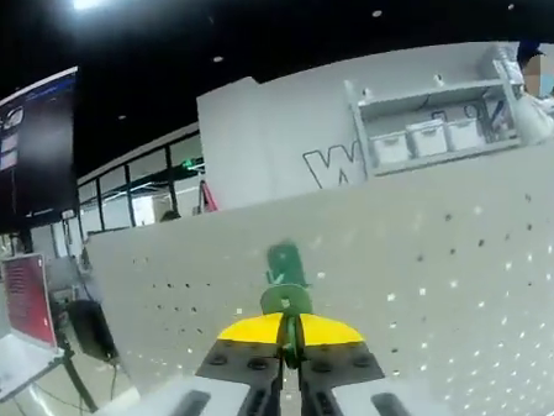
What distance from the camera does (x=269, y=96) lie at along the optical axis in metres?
2.788

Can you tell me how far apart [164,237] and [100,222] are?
5604 mm

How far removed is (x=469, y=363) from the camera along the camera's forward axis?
0.154 m

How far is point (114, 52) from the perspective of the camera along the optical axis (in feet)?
5.947

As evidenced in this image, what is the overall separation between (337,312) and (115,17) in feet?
8.141

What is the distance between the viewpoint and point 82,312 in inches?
71.77

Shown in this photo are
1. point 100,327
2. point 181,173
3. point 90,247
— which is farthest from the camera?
point 181,173

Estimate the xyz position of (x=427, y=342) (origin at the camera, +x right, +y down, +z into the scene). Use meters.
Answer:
(0.121, 0.113, 0.167)

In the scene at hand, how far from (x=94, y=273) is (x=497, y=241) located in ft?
1.504

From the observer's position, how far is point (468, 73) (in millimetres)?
2062

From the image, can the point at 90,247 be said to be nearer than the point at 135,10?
Yes

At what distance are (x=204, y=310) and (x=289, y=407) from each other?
0.136m

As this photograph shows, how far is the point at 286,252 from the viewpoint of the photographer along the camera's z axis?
199mm

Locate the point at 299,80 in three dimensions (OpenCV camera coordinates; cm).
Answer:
(24.3, -142.4, 267.9)

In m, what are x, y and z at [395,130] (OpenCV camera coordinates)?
(1.169, -0.758, 2.309)

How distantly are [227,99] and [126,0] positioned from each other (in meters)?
1.678

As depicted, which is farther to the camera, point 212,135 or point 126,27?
point 212,135

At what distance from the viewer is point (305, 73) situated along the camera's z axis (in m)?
2.654

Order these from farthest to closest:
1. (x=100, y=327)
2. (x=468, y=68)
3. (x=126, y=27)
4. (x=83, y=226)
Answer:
(x=83, y=226) > (x=468, y=68) > (x=100, y=327) > (x=126, y=27)

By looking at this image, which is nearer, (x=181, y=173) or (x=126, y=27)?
(x=126, y=27)

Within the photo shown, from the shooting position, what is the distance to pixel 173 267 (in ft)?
0.783

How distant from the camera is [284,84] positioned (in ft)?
8.961

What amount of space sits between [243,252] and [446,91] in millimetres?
2342
